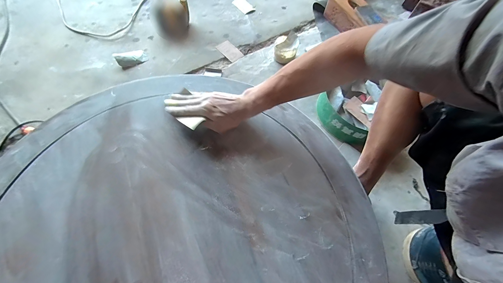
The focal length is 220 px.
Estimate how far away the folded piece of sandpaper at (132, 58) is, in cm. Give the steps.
Edges: (116, 61), (148, 56)
Physical size ≈ 12.7 cm
Size in the image = √((148 - 116)² + (61 - 56)²) = 32 px
Depth = focal length · physical size / size in the image = 220 · 12.7 / 32 = 87.3 cm
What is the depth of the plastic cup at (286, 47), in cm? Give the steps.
Edges: (289, 32), (289, 62)
Physical size ≈ 12.3 cm
Size in the image = 62 - 32 = 30 px
Depth = focal length · physical size / size in the image = 220 · 12.3 / 30 = 90.2 cm
